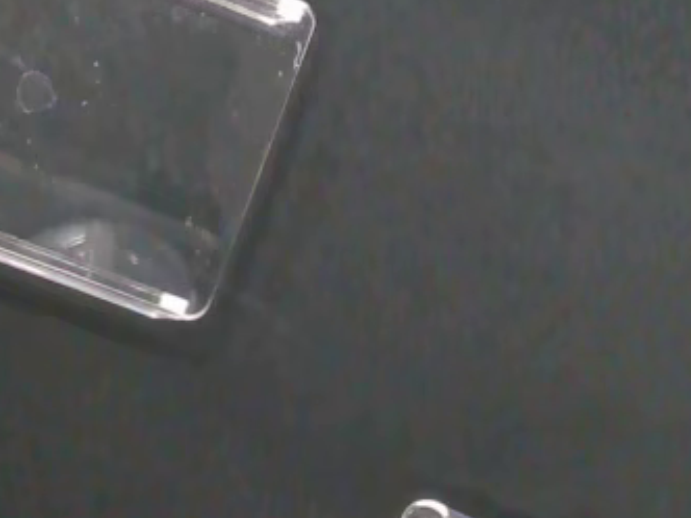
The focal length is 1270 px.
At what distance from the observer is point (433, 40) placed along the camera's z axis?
358 mm

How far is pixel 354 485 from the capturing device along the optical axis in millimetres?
315

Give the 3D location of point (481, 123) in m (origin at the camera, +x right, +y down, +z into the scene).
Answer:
(0.038, -0.038, 0.353)

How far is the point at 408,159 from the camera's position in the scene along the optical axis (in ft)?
1.134

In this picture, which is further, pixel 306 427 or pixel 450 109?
pixel 450 109

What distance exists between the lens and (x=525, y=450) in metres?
0.327

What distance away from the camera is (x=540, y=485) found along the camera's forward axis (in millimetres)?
325

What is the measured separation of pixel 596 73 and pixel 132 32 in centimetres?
13.2

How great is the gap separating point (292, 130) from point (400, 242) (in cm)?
4.2

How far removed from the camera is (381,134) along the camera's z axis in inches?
13.63

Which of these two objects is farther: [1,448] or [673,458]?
[673,458]

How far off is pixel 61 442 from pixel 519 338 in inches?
4.72

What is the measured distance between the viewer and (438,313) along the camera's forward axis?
334 mm

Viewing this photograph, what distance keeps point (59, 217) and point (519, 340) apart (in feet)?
0.404

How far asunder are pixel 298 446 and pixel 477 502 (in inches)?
1.85

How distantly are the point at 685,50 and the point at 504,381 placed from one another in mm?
118

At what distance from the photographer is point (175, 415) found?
31.2 centimetres

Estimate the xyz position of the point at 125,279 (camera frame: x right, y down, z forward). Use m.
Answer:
(-0.055, 0.005, 0.319)

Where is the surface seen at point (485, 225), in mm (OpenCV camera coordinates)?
(38, -9, 344)

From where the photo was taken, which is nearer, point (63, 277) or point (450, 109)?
point (63, 277)

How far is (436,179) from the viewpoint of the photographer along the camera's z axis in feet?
1.133
